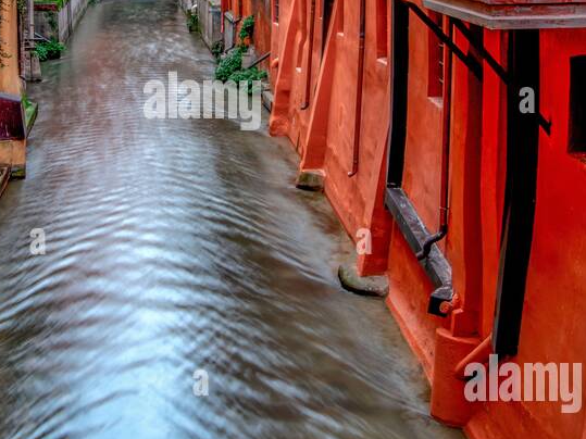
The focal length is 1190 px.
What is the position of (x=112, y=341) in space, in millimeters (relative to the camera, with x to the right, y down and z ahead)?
(-1772, 1198, 11673)

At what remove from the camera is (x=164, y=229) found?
1544 centimetres

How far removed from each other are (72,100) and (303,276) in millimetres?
13812

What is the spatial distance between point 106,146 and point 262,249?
6932 millimetres

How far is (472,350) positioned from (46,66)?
24.1 meters

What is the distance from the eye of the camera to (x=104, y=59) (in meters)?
33.9

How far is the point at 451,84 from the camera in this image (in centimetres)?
1104

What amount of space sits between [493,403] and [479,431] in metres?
0.32

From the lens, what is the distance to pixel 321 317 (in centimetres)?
1276

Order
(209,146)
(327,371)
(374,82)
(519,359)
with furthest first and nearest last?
(209,146), (374,82), (327,371), (519,359)

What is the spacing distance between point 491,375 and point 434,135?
9.79 feet

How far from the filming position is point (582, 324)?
26.5 ft

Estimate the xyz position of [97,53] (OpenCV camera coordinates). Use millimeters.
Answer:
(-5877, -4977, 35305)

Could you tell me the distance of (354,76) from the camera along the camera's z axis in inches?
623

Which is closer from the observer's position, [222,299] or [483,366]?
[483,366]

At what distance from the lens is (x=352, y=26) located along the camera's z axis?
1614 cm

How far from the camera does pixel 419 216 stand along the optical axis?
12418 mm

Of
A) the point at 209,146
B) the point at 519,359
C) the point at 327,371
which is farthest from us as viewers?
the point at 209,146

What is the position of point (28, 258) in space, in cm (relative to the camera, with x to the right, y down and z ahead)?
(-326, 48, 1455)

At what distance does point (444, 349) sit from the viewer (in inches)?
409

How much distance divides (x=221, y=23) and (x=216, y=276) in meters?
20.0

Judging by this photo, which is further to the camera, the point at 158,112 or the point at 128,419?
the point at 158,112

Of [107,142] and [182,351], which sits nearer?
[182,351]
